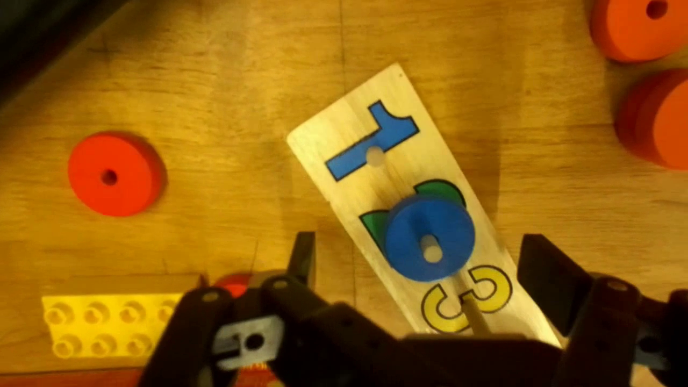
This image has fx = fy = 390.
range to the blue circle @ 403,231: 15.4 cm
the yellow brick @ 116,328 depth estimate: 17.2 cm
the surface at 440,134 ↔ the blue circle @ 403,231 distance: 4.3 cm
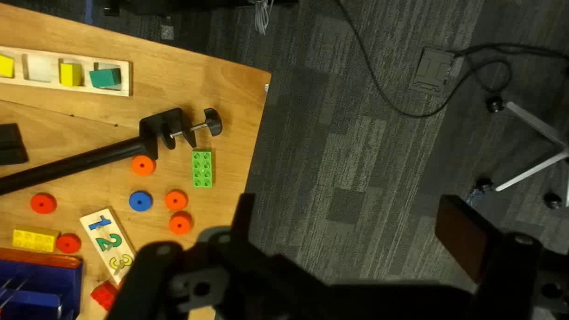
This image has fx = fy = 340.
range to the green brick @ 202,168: 57.1 cm
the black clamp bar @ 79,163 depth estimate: 53.2 cm
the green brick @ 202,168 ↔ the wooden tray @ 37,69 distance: 28.5 cm
